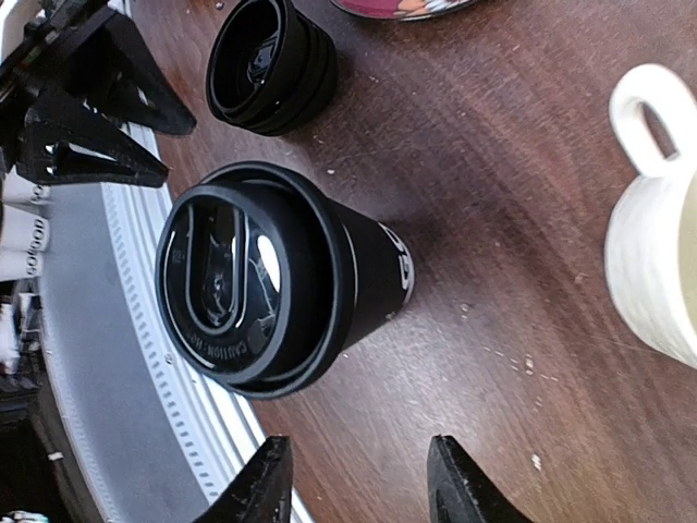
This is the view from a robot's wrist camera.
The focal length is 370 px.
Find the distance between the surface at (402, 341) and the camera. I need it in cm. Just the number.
21.6
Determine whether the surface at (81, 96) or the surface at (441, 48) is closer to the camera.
surface at (81, 96)
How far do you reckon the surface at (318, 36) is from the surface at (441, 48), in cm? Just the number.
7.8
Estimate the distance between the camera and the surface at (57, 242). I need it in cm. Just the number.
49.8
